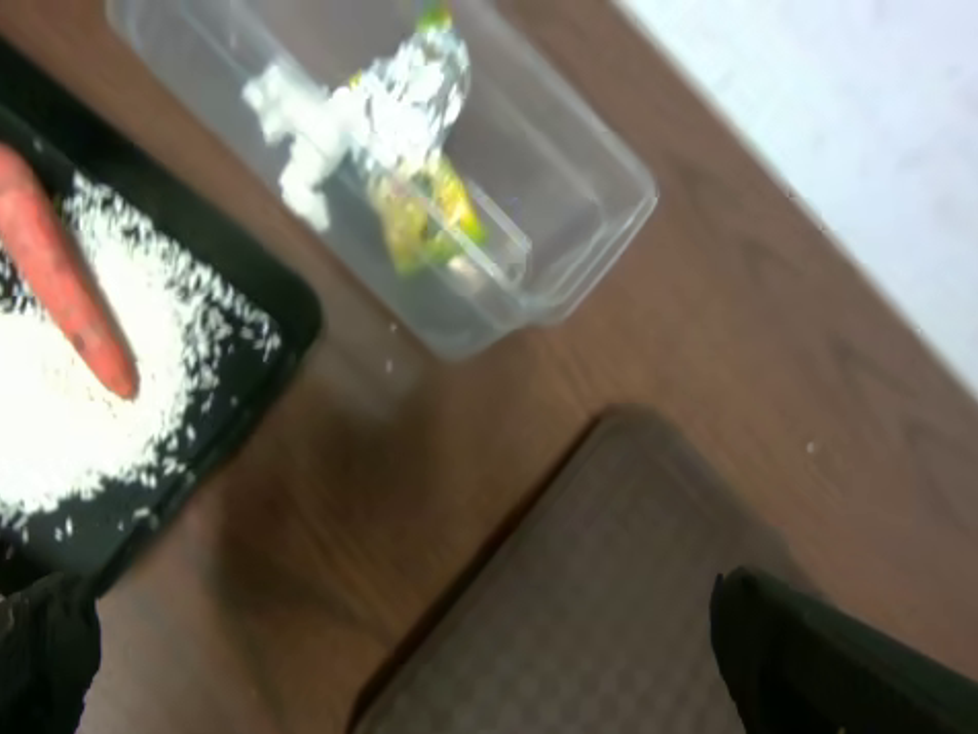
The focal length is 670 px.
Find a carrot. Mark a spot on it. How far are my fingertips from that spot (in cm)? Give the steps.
Where the fingertips would meet: at (393, 607), depth ≈ 9.5 cm
Carrot: at (40, 247), depth ≈ 30.0 cm
Ahead = object depth − fingertip depth = 30.0 − 9.5 = 20.5 cm
Right of the fingertips ≈ -16.2 cm
Down from the fingertips ≈ -9.0 cm
Straight-line distance = √(ahead² + right² + down²) = √(20.5² + (-16.2)² + (-9.0)²) = 27.6 cm
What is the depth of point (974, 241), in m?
0.528
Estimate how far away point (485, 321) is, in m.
0.344
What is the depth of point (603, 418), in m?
0.427
